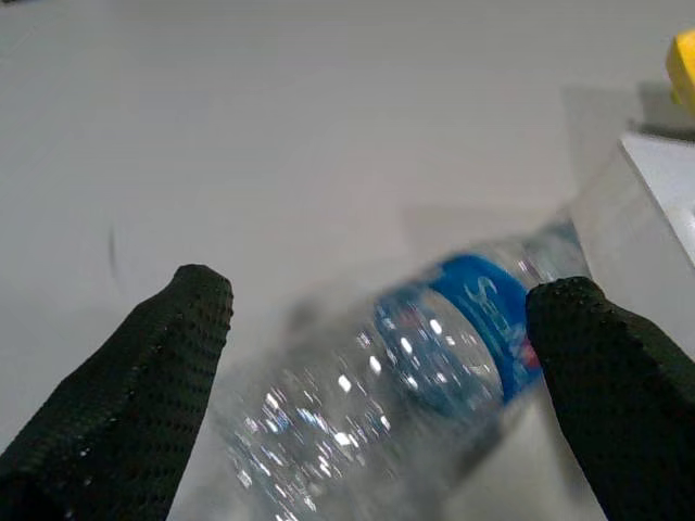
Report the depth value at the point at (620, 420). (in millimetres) 68 mm
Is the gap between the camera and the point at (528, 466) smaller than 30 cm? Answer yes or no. Yes
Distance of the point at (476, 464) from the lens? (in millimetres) 140 mm
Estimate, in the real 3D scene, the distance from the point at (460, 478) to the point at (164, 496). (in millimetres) 100 mm
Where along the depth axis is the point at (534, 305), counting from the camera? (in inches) 3.8 in
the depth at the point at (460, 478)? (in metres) 0.138 m
